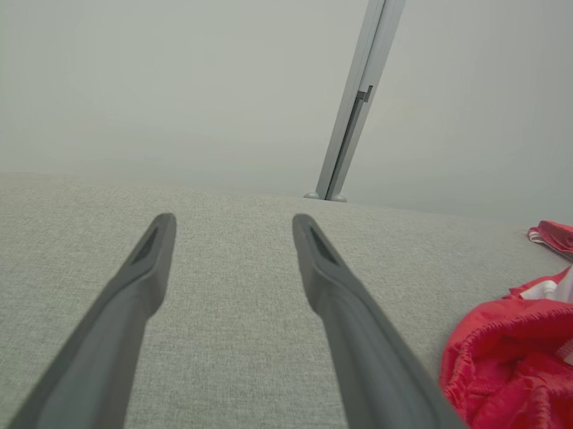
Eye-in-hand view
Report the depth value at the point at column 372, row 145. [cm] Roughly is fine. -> 73cm
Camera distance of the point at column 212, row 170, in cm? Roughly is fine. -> 71cm
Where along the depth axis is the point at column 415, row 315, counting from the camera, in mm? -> 276mm
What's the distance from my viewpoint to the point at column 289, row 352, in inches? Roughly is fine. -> 9in
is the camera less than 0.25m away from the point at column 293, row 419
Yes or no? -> Yes
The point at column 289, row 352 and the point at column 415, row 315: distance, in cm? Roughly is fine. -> 12cm
